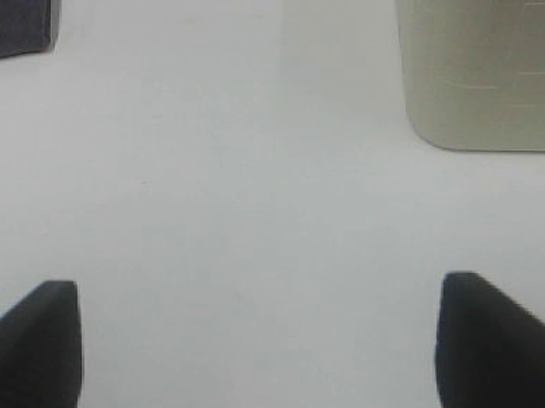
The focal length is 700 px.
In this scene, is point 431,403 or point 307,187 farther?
point 307,187

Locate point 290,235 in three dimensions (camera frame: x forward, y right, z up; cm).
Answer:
(41.7, 1.1, -1.8)

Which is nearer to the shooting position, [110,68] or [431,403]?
[431,403]

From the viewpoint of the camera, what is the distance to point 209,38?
1.728 feet

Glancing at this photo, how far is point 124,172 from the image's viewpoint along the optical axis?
0.451m

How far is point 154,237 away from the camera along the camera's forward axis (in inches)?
16.53

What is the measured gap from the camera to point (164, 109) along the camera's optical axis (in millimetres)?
486

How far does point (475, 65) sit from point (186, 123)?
206 millimetres

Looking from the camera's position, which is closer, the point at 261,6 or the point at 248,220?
the point at 248,220

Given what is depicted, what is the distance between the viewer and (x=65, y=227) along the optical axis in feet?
1.399

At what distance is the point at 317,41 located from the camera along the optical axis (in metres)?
0.522

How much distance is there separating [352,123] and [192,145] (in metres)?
0.109

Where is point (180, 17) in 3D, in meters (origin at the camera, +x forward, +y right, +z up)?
(0.543, -0.072, 0.147)

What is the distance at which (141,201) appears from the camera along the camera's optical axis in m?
0.436

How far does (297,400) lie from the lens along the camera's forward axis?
35.9 centimetres

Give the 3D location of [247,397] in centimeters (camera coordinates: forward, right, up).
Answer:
(36.1, -1.3, -9.6)

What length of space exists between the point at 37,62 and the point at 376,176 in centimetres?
26.6

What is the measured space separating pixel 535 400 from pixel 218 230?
0.339 m

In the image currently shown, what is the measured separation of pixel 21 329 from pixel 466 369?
0.065 meters

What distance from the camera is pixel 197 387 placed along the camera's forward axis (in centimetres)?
36.5

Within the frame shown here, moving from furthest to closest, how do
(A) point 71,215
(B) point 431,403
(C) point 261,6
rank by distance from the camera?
(C) point 261,6
(A) point 71,215
(B) point 431,403

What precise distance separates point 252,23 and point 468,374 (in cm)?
46.0

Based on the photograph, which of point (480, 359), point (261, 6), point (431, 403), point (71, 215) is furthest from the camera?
point (261, 6)
